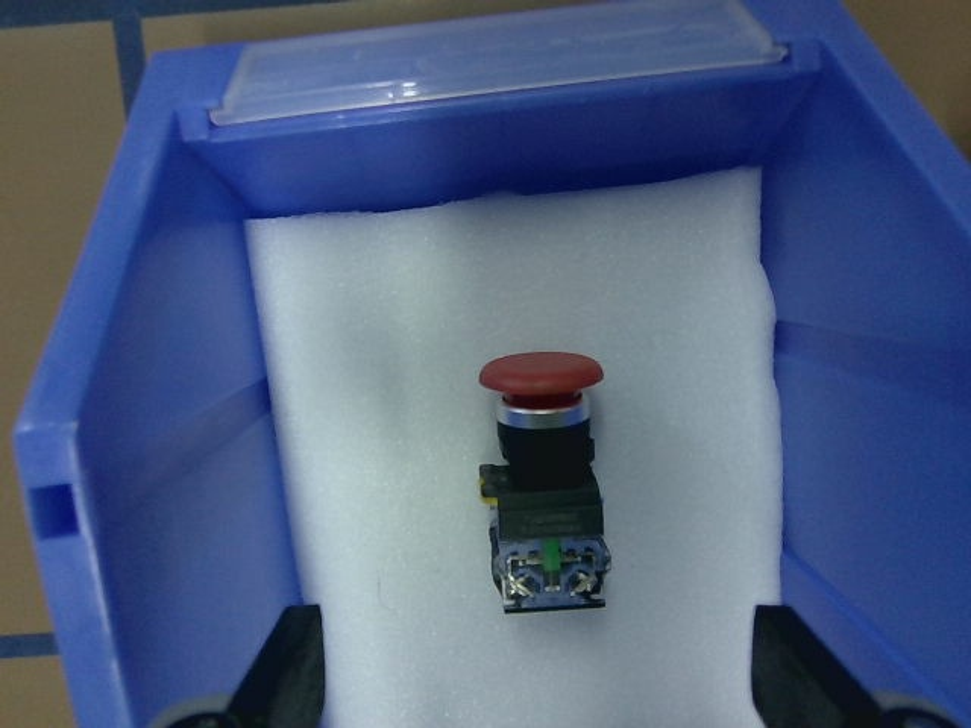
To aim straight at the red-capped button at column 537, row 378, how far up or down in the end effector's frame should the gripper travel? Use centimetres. 4.9 up
